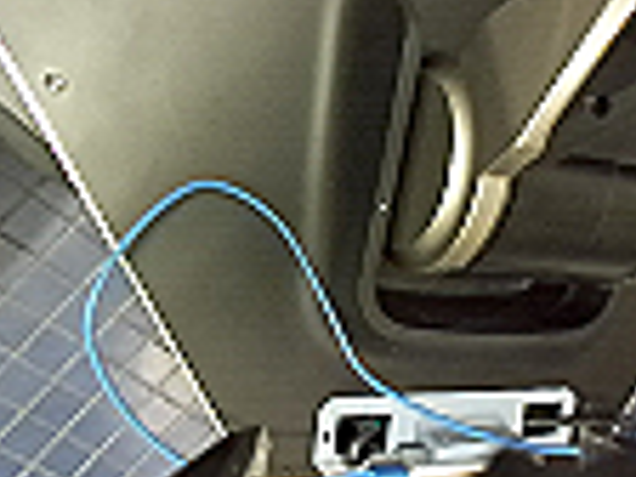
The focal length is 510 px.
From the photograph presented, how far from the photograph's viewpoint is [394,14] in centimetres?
28.4

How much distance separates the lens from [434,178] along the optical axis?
26.4 centimetres

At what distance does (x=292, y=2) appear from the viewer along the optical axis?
289 mm

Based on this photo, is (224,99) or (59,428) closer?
(224,99)

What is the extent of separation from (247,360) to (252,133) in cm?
13.6

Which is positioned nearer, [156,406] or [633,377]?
[633,377]

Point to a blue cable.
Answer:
(99, 292)

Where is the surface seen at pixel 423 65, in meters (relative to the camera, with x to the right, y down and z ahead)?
(0.058, -0.095, 0.281)

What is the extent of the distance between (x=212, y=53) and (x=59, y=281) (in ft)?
1.370

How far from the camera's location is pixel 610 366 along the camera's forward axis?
0.417 meters

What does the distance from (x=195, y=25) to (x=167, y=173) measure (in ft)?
0.262

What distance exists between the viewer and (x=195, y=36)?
0.276m

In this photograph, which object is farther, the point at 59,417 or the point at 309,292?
the point at 59,417

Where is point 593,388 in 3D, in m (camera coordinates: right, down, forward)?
(0.230, 0.126, 0.414)

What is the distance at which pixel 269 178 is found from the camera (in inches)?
11.74

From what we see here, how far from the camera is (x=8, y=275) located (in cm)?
57.0

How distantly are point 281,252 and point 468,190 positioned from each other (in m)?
0.117

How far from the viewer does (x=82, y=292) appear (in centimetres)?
59.8
